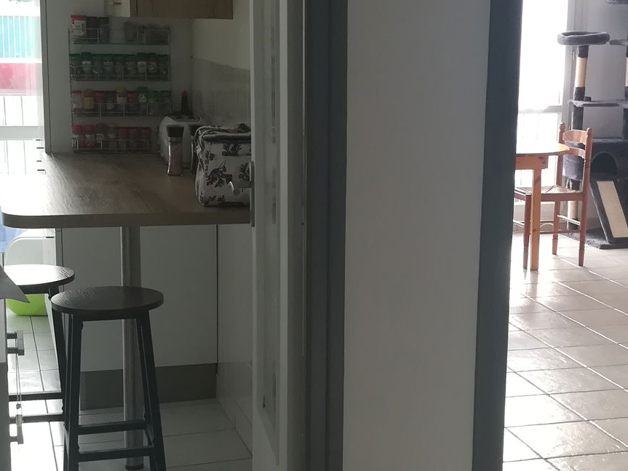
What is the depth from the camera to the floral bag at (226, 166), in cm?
359.6
